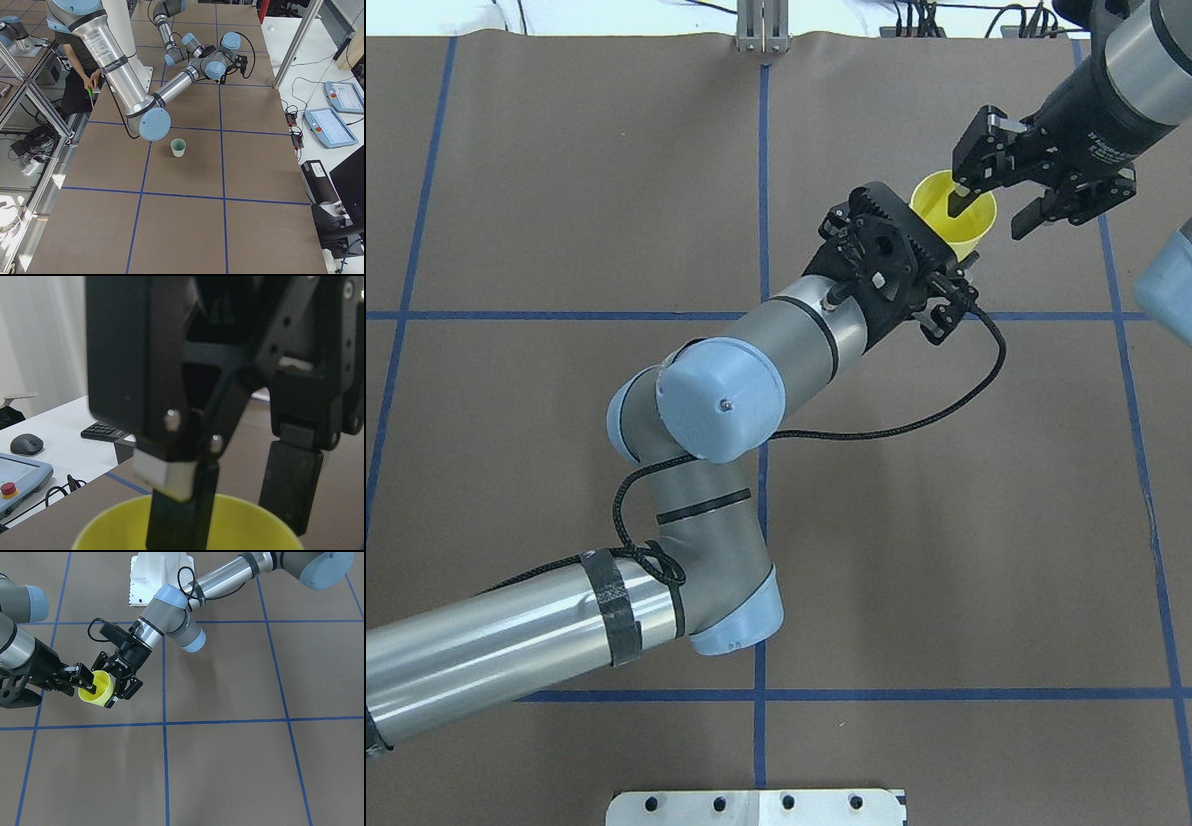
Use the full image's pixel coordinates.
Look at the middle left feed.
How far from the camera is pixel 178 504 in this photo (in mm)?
136

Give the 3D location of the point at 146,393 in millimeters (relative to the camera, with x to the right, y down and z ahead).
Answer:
(-10, -5, 100)

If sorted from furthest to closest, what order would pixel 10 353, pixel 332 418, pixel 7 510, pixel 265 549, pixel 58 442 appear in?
pixel 10 353 > pixel 58 442 > pixel 7 510 > pixel 332 418 > pixel 265 549

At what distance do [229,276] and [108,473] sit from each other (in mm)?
553

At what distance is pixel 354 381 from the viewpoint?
189 millimetres

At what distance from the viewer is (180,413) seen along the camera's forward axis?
0.111 m

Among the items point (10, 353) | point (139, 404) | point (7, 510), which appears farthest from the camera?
point (10, 353)

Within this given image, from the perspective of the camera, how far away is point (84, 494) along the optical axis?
1.889ft

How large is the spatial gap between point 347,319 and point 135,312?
0.101 m

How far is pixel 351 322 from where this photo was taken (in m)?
0.161

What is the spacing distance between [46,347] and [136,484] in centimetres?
201.5

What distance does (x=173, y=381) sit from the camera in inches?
4.15

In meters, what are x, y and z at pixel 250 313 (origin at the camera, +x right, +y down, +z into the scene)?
(0.021, -0.031, 0.120)

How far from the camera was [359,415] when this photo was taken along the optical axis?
0.643 ft

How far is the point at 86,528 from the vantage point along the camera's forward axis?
0.115 m

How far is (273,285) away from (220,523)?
0.083 meters

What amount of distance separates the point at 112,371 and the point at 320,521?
44.0 centimetres

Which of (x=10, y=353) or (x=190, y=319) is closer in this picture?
(x=190, y=319)

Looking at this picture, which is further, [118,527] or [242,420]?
[242,420]

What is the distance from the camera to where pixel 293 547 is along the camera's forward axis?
0.365 ft

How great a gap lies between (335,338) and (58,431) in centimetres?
100.2

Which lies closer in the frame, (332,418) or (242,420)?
(332,418)

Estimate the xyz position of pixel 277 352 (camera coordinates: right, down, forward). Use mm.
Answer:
(31, -20, 124)
